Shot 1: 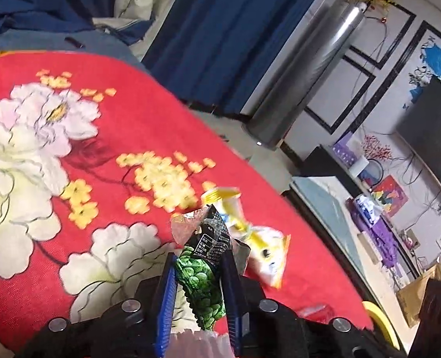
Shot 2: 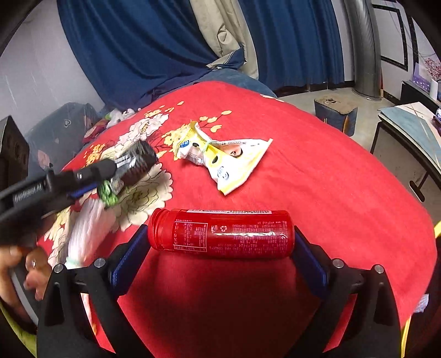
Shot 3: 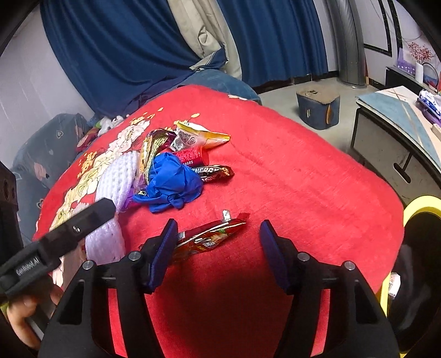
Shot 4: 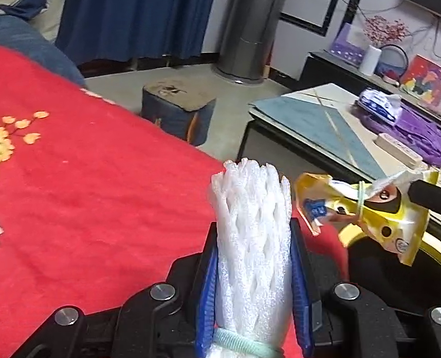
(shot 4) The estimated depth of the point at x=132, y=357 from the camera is 0.2 feet.
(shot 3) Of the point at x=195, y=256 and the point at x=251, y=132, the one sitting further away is the point at x=251, y=132.
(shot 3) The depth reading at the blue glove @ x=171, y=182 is 0.5 feet.
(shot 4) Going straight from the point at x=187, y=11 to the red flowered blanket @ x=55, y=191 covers 6.8 feet.
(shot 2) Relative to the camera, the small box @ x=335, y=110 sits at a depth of 2.7 feet.
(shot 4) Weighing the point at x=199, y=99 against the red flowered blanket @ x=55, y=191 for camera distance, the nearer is the red flowered blanket @ x=55, y=191.
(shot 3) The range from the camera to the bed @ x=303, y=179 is 0.5 feet.
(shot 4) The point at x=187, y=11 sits 6.4 feet from the camera.
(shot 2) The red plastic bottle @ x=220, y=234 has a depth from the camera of 0.3 feet.
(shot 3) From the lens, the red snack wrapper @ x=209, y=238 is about 0.4 feet away.
